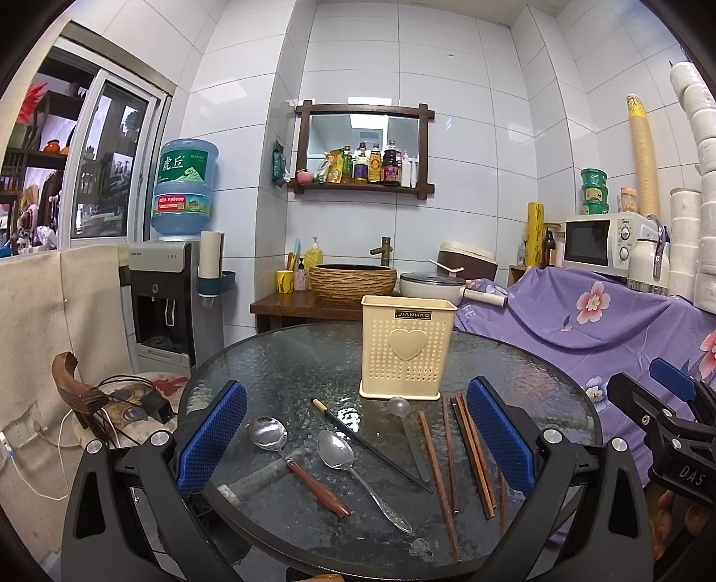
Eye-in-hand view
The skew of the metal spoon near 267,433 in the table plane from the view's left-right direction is 44°.
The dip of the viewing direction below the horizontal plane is 9°.
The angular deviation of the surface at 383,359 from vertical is 4°.
